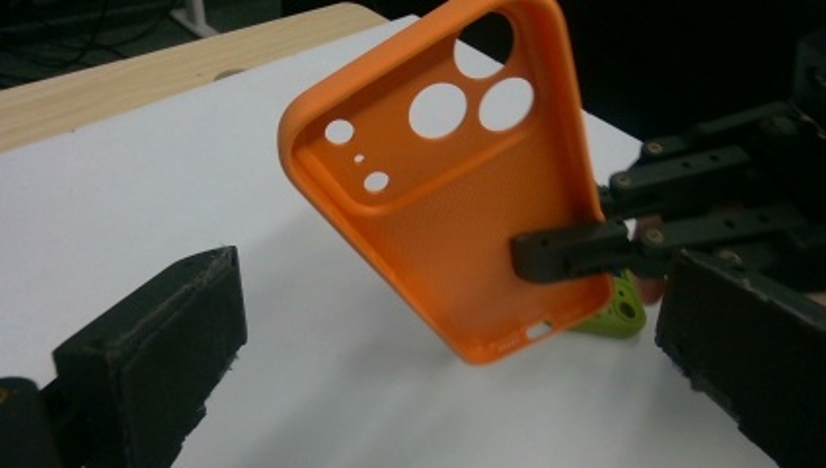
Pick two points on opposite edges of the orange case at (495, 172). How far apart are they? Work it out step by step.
True size ≈ 7.8 cm
Edge pixels: (360, 254), (580, 122)
Apparent size = √((580 − 360)² + (254 − 122)²) = 257 px
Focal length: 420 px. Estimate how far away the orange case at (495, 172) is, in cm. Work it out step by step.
Distance from the camera = focal length × true size / apparent size = 420 × 7.8 / 257 = 12.7 cm
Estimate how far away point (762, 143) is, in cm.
15.6
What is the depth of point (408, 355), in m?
0.237
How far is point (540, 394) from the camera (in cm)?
24.1
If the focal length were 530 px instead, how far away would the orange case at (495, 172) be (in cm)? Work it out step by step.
Distance from the camera = focal length × true size / apparent size = 530 × 7.8 / 257 = 16.1 cm
